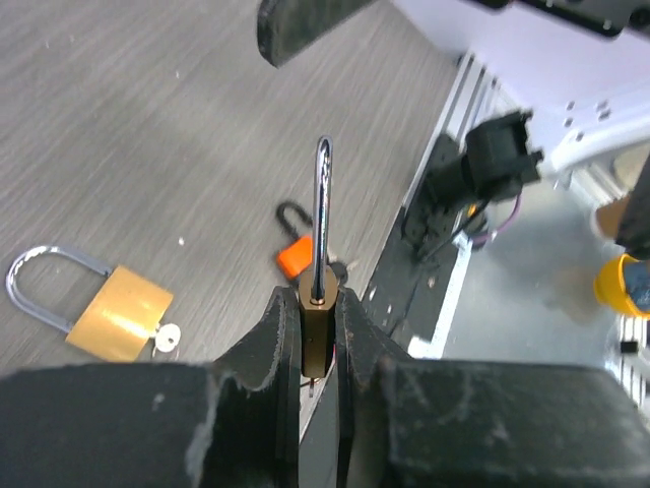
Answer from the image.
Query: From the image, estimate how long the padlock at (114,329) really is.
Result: 11 cm
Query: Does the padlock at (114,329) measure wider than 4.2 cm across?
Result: Yep
